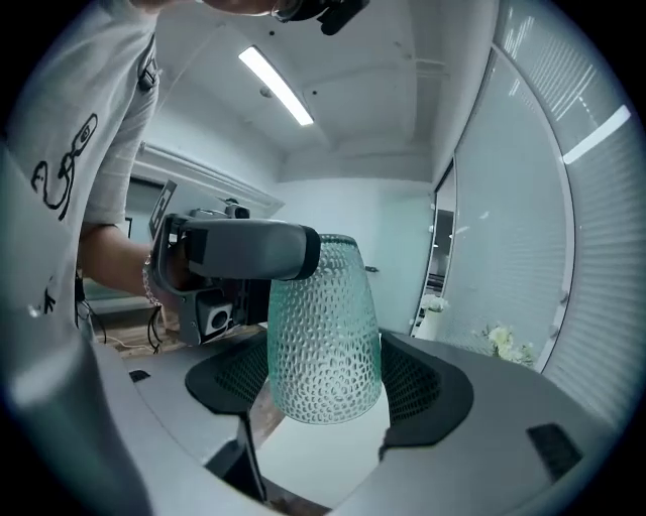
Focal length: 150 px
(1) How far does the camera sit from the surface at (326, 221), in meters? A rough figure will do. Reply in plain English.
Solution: The surface at (326, 221) lies at roughly 2.6m from the camera.
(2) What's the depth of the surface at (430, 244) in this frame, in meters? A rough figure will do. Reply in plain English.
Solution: Along the camera's viewing axis, the surface at (430, 244) is 1.9m out.
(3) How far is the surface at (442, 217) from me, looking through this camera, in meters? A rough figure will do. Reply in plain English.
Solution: From the viewpoint of this photo, the surface at (442, 217) is 2.0m away.
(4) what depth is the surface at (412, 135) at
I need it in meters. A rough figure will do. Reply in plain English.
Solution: The distance from the camera to the surface at (412, 135) is 1.9m.
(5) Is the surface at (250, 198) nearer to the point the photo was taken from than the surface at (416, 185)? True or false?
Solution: false
